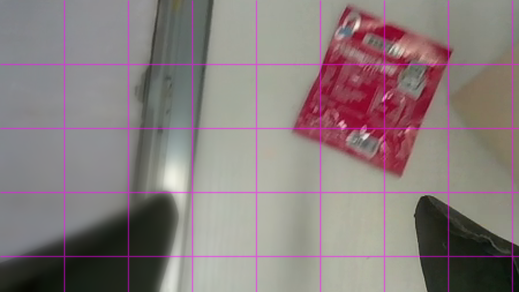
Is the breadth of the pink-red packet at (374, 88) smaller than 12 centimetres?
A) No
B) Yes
B
